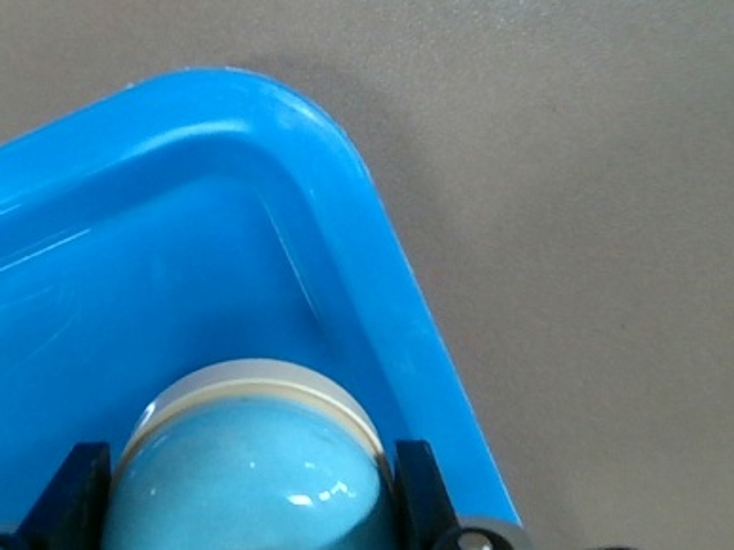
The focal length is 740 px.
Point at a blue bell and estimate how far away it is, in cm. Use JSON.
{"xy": [258, 476], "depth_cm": 12.8}
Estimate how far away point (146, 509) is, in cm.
12.9
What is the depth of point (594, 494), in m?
0.198
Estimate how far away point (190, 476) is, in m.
0.129
